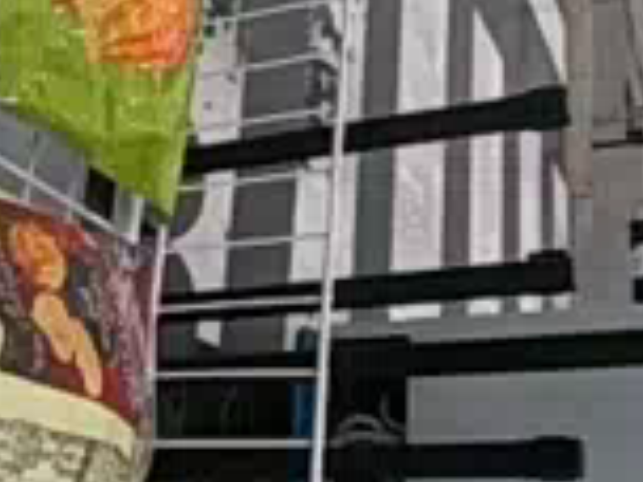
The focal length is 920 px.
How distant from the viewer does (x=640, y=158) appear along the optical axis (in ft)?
24.257

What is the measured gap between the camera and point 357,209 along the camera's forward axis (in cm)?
299.6

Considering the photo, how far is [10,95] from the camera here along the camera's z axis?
300 millimetres

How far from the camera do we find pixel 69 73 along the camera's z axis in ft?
1.002

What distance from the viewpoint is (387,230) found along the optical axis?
3.222 m

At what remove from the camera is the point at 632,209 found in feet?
25.451

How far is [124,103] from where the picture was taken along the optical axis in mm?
322

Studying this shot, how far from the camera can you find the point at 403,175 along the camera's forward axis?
11.141 ft
